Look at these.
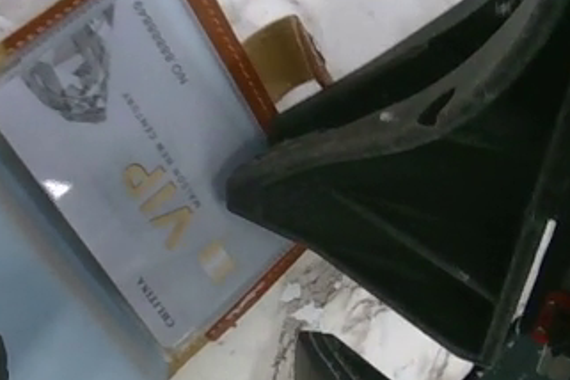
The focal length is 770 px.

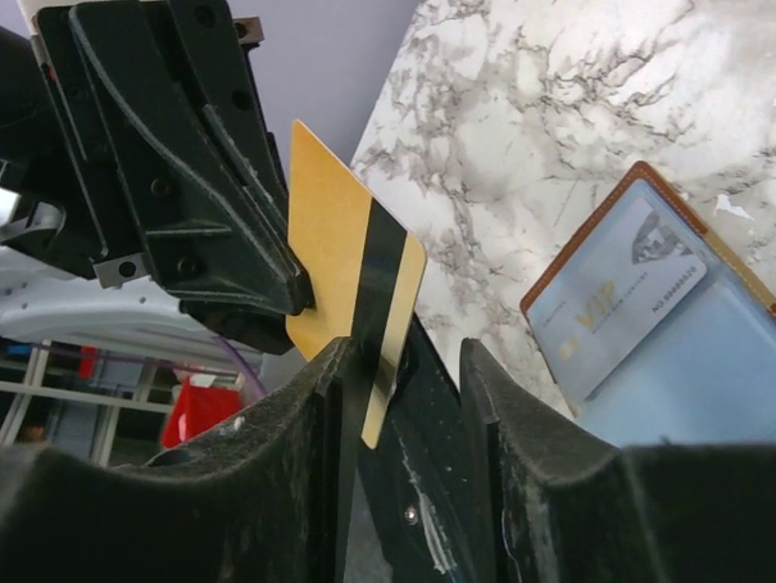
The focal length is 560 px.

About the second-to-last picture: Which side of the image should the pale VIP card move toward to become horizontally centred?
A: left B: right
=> B
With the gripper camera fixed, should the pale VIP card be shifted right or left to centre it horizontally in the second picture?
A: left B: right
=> A
